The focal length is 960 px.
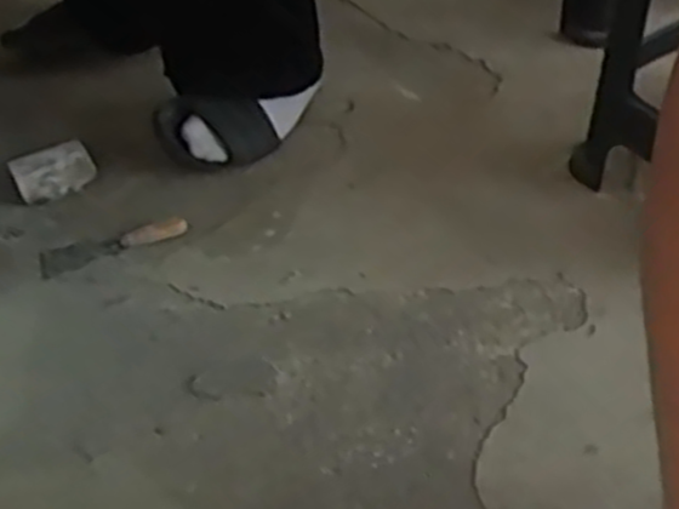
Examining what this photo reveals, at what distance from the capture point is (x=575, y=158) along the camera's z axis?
1266 mm

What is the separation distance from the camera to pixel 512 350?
1048 mm

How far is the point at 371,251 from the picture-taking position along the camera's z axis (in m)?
1.179

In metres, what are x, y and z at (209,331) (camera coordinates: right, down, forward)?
(-0.150, 0.089, 1.106)

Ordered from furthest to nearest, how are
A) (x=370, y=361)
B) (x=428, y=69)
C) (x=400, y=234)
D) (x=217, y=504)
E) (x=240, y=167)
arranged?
1. (x=428, y=69)
2. (x=240, y=167)
3. (x=400, y=234)
4. (x=370, y=361)
5. (x=217, y=504)

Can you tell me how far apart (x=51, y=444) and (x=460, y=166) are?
2.118ft

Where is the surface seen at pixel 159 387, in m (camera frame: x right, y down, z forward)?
(-0.194, 0.143, 1.040)

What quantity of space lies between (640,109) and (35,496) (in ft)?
2.676

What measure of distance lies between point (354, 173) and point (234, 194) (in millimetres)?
165

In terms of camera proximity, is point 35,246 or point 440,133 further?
point 440,133

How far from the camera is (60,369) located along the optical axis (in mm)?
1060

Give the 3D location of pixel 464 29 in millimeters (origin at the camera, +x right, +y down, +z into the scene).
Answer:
(211, -378, 1603)

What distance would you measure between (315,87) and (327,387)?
0.547 m

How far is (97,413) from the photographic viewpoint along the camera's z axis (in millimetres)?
1012

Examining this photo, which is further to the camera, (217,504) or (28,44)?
(28,44)

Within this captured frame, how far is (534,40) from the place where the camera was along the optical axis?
1.560 metres

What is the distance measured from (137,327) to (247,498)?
0.944ft

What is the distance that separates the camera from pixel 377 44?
60.80 inches

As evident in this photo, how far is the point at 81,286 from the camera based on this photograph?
1.183 m

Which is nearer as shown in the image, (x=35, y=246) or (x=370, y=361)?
(x=370, y=361)

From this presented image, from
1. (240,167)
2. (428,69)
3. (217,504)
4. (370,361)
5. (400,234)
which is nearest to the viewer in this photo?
(217,504)

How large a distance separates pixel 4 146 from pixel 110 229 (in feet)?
1.166

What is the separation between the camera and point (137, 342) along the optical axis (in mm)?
1099
